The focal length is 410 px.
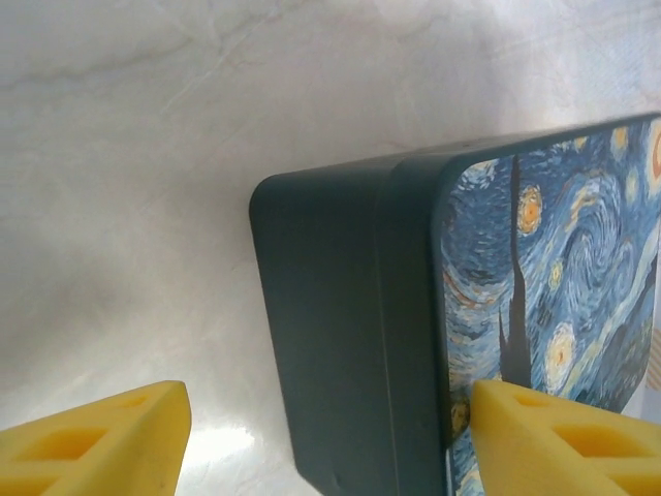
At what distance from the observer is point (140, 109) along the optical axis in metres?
0.111

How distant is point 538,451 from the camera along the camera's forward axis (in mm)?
64

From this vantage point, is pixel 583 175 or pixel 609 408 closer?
pixel 583 175

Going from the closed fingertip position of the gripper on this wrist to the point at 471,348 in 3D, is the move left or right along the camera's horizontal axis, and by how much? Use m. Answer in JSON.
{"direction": "right", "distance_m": 0.031}

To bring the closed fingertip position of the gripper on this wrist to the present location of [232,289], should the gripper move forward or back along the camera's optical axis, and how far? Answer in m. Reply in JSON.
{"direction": "forward", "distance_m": 0.041}

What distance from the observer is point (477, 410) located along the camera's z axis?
8.8 cm

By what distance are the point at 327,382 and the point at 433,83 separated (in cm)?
14.6

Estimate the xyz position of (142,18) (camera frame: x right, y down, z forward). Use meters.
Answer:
(-0.049, -0.063, 0.109)

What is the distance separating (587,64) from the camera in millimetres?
305

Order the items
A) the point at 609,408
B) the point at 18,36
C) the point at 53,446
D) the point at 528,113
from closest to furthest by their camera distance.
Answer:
1. the point at 53,446
2. the point at 18,36
3. the point at 609,408
4. the point at 528,113

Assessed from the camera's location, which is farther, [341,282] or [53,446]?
[341,282]

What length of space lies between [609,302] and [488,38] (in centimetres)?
14.9

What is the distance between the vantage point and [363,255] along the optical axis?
90 millimetres

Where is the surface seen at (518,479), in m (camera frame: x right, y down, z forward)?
(0.034, 0.041, 0.071)

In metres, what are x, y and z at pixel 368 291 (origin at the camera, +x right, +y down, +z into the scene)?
(0.010, 0.010, 0.092)

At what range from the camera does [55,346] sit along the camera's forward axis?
0.339 feet

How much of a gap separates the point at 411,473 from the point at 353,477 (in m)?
0.032

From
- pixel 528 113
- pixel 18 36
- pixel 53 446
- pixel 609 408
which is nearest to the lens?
pixel 53 446

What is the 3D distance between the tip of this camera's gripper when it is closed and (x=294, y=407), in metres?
0.056

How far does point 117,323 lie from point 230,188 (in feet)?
0.170

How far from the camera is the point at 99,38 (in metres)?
0.103

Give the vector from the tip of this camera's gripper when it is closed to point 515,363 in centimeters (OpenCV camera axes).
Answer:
(4.8, -0.6, 1.1)

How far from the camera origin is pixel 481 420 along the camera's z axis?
0.086 m

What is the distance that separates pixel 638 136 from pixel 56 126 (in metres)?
0.189

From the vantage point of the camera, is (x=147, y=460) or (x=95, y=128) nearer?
(x=147, y=460)

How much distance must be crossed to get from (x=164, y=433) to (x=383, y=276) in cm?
5.5

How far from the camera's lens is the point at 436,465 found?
0.284 feet
